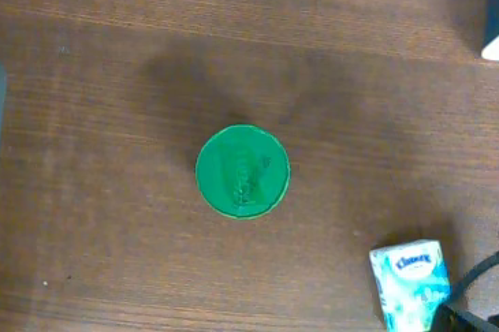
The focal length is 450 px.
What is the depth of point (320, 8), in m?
0.395
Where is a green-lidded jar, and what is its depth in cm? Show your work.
Pixel: (244, 166)
Opposite edges: (210, 205), (276, 139)
Apparent size = √((276 - 210)² + (205 - 139)²) = 93 px
Physical size ≈ 6.5 cm
Depth = focal length × physical size / apparent size = 450 × 6.5 / 93 = 31.5 cm
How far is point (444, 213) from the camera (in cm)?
38.7
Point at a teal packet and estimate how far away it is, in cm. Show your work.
Pixel: (410, 273)
Opposite edges: (380, 297), (448, 281)
Apparent size = √((448 - 380)² + (297 - 281)²) = 70 px
Physical size ≈ 5.4 cm
Depth = focal length × physical size / apparent size = 450 × 5.4 / 70 = 34.7 cm
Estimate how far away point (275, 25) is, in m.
0.396
